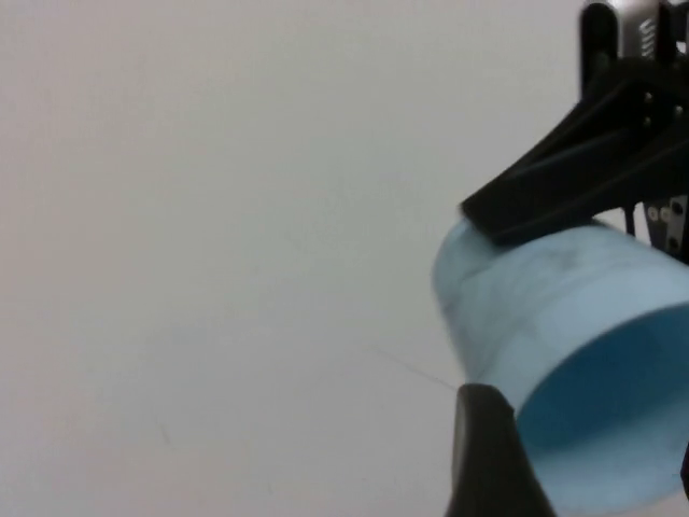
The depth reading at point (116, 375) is 39.3cm.
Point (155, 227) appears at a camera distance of 39.6cm.
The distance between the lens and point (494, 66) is 43.6cm.
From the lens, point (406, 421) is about 42.9cm away.
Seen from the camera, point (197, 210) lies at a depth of 40.0cm.
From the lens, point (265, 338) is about 41.0cm away.
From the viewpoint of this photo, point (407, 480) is 42.9cm away.
